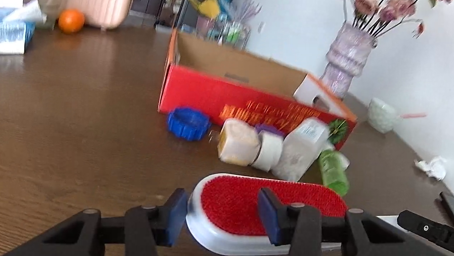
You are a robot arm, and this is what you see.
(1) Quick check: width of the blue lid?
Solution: About 52 mm.
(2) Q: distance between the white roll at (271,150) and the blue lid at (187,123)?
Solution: About 110 mm.
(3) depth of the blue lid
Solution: About 336 mm.
